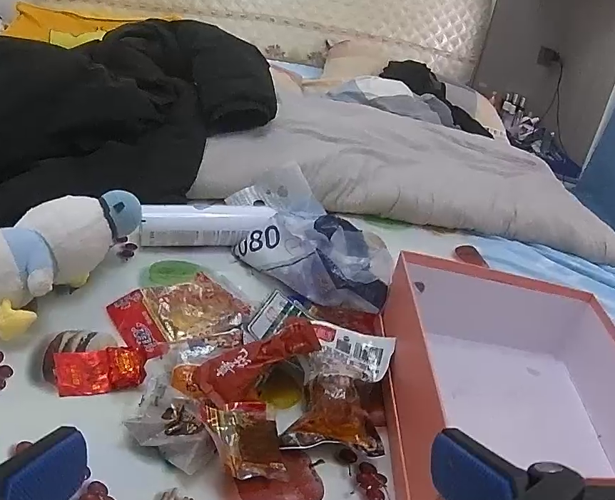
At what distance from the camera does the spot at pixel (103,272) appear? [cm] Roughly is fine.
68 cm.
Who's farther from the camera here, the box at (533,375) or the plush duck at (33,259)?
The box.
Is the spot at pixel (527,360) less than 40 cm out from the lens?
No.
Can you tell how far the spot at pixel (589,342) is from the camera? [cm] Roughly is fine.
66 cm.
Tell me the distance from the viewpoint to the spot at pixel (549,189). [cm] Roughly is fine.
119 cm.
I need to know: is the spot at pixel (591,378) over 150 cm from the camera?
No.
